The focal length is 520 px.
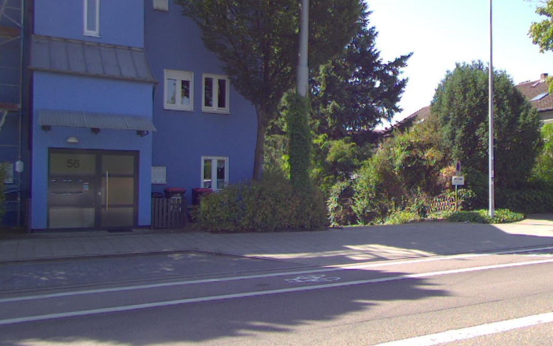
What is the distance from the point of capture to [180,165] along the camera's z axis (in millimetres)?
17636

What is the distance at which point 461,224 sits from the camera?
16.6m

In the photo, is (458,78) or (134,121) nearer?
(134,121)

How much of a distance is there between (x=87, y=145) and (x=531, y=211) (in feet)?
56.9

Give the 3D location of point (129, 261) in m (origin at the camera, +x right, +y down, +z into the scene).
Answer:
(-2.71, 1.59, 10.07)

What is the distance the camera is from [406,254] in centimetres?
1105

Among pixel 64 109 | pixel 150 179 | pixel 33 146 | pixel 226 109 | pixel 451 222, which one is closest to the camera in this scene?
pixel 64 109

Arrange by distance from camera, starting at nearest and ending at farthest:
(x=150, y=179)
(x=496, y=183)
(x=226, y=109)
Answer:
(x=150, y=179) < (x=226, y=109) < (x=496, y=183)

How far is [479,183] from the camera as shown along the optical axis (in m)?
21.0

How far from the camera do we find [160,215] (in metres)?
14.9

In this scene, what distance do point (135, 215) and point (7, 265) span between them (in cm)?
507

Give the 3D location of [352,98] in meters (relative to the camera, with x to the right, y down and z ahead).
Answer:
(5.20, -4.91, 34.85)

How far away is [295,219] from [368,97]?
2078cm

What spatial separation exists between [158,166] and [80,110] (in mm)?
3859

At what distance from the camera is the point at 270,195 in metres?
14.5

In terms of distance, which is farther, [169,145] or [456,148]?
[456,148]

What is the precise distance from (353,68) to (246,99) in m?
16.9

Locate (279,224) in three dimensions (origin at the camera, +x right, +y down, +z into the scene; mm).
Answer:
(108, 1412, 14920)

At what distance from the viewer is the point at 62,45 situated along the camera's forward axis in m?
14.9

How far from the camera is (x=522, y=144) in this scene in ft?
70.8

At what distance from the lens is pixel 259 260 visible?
1041 centimetres

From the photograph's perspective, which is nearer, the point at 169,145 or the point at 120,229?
the point at 120,229

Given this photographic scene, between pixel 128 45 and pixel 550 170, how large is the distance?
19.4 metres
